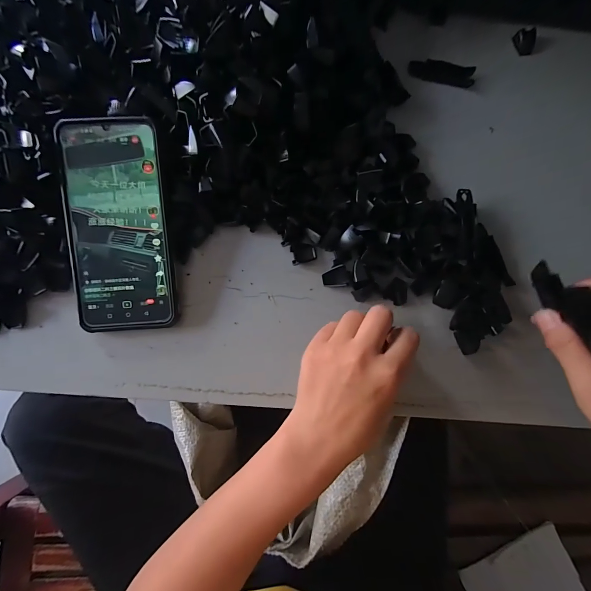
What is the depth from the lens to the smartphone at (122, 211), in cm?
25.5
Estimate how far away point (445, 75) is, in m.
0.308
